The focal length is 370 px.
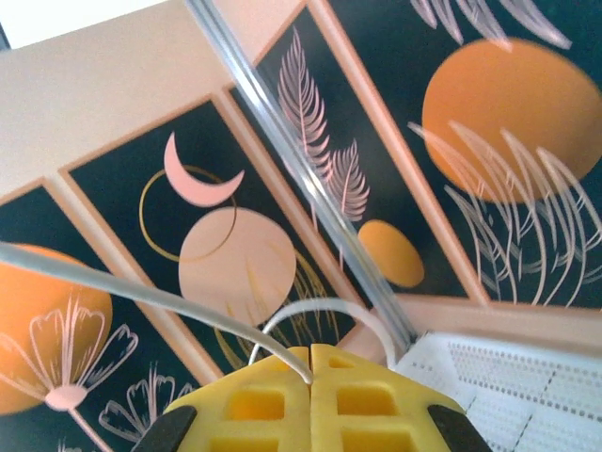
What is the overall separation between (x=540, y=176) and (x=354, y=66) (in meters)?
0.320

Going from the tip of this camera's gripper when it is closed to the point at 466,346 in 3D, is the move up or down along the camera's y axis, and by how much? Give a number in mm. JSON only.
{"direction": "down", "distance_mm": 170}

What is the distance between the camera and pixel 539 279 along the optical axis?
57.8 centimetres

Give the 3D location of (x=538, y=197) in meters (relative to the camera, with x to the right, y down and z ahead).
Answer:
(0.324, -0.044, 0.501)

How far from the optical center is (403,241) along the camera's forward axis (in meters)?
0.766

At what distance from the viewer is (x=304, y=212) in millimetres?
852

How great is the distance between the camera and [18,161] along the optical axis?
0.598 m

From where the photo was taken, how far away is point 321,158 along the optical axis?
2.634 ft

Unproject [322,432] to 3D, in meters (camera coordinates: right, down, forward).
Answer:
(0.003, 0.031, 0.057)

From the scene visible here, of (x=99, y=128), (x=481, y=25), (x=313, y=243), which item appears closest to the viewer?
(x=481, y=25)

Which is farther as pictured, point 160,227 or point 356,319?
point 356,319

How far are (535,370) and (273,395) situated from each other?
62.5 centimetres

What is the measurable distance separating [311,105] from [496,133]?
351 mm

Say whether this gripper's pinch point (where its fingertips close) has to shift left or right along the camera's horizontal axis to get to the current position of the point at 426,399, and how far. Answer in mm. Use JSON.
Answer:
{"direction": "right", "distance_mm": 20}

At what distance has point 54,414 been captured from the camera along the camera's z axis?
59.7 centimetres

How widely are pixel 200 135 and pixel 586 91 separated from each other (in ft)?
2.041

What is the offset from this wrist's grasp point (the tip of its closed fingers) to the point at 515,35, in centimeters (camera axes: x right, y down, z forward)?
(23.9, -25.2, 31.9)

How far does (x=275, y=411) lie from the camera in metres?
0.072

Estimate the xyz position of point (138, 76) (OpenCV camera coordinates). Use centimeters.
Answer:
(-30.8, -29.1, 70.1)

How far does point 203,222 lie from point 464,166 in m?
0.483

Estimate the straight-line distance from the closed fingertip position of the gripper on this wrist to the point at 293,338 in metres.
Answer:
0.748

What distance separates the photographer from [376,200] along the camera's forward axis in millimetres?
752

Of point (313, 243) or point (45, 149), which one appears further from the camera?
point (313, 243)

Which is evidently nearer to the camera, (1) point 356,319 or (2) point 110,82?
(2) point 110,82

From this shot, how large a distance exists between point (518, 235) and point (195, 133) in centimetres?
60.9

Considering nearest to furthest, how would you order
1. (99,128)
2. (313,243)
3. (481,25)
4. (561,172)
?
1. (481,25)
2. (561,172)
3. (99,128)
4. (313,243)

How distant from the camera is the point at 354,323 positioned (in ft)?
2.925
